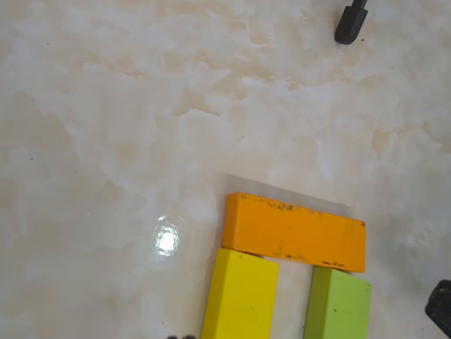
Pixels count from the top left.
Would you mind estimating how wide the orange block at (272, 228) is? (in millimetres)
27mm
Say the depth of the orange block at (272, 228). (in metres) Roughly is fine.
0.16m
